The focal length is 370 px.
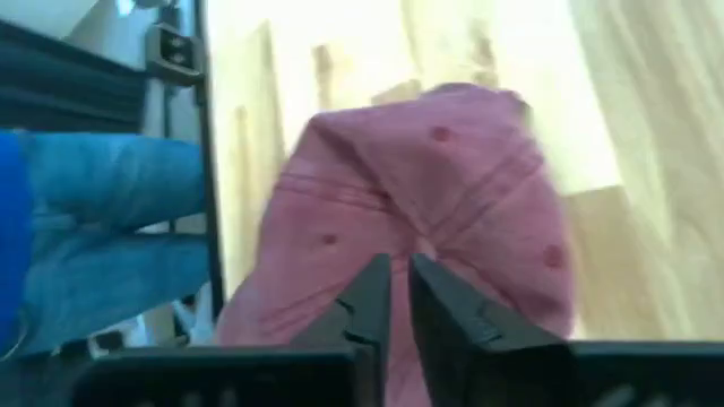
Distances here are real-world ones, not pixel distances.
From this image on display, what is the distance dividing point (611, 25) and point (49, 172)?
0.75 meters

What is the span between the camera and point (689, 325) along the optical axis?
0.17 metres

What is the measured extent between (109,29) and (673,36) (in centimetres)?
354.3

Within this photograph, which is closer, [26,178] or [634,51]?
[634,51]

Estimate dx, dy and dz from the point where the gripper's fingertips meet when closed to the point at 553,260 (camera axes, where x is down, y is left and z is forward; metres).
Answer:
(0.006, -0.069, 0.048)

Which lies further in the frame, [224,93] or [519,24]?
[224,93]

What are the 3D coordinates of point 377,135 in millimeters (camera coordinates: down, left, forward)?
(-35, -5, 188)

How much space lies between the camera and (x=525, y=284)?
15.9 cm

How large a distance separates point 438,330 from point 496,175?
0.11 metres

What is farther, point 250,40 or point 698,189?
point 250,40

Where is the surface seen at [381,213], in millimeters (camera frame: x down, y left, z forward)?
(5, -8, 197)

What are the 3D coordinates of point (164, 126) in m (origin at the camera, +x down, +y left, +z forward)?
(-0.470, 1.226, 2.204)

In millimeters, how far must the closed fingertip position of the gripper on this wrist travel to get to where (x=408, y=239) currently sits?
84

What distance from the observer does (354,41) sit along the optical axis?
0.28 meters

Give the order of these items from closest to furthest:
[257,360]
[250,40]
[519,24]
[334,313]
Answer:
[257,360] < [334,313] < [519,24] < [250,40]

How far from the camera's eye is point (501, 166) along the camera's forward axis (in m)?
0.17

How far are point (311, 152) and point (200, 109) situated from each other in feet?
0.79

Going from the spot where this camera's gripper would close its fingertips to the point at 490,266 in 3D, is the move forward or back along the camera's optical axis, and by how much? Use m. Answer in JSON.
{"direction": "forward", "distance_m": 0.058}

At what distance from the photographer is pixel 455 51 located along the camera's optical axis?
0.780 feet

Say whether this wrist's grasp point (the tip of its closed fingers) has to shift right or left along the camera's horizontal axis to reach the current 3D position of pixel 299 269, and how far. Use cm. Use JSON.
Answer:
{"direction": "left", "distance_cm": 4.8}

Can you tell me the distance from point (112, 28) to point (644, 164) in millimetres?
3520

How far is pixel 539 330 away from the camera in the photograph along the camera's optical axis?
0.208 feet

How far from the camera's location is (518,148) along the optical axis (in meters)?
0.17

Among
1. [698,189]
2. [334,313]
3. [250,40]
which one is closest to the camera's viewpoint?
[334,313]

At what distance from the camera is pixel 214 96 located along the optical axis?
0.38m

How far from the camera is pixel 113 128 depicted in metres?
2.07

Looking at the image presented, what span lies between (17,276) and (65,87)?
1.90 m
